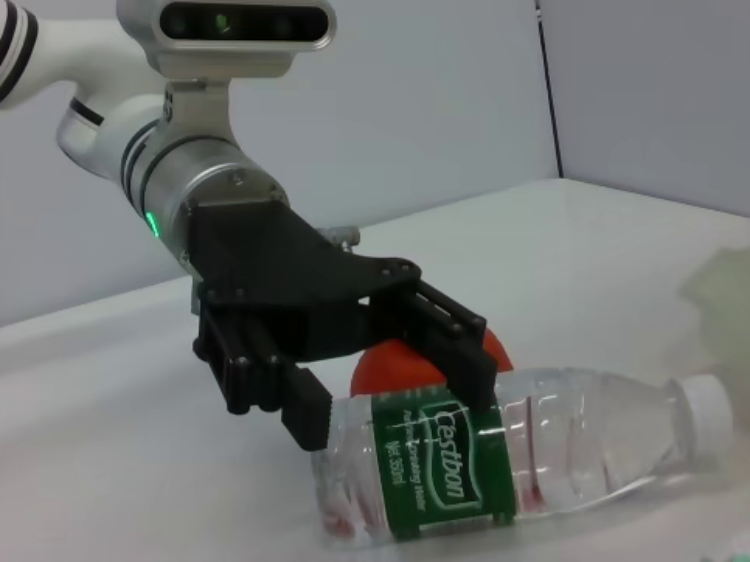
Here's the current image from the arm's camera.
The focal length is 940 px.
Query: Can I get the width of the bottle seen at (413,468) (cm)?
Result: ~6.2 cm
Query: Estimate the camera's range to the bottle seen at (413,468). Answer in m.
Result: ~0.391 m
